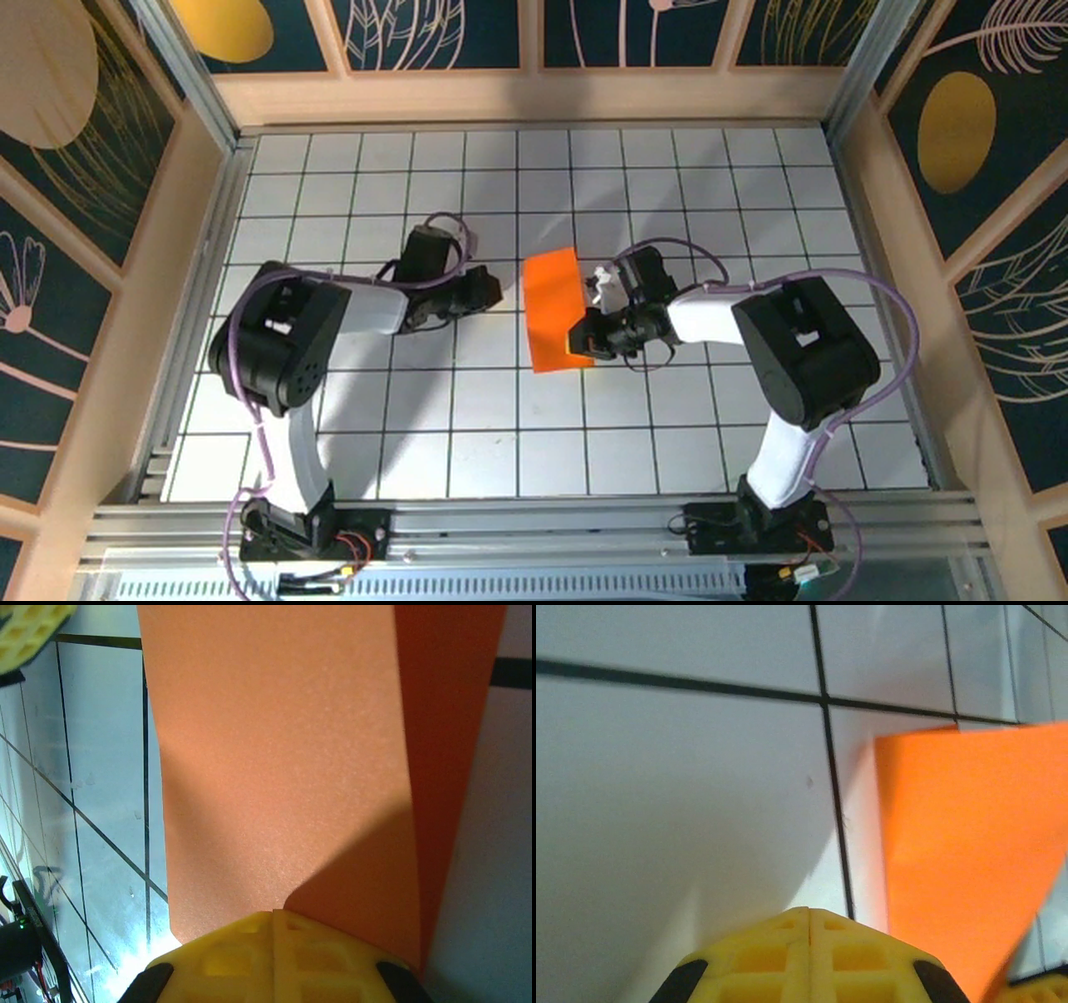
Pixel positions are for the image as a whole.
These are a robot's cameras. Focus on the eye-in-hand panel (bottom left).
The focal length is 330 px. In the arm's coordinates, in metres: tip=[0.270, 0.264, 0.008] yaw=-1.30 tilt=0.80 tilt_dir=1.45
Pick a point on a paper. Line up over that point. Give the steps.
Paper: at (283, 771)
Going straight down, the gripper lands at: (273, 928)
Gap right in the picture: about 0.008 m
Gap up in the picture: about 0.045 m
Picture right, in the arm's axes = (cos(yaw), sin(yaw)) = (cos(-1.30), sin(-1.30)) = (0.267, -0.964)
Picture up, in the arm's axes = (-sin(yaw), cos(yaw)) = (0.964, 0.267)
Move = gap right * picture right + gap up * picture up = 0.008 * (0.267, -0.964) + 0.045 * (0.964, 0.267) = (0.046, 0.004) m
Goal = tip + move = (0.270, 0.264) + (0.046, 0.004) = (0.316, 0.268) m
Distance to move = sqrt(0.046^2 + 0.004^2) = 0.046 m
Lined up before moving (within 0.02 m)? 0.046 >= 0.02, so no
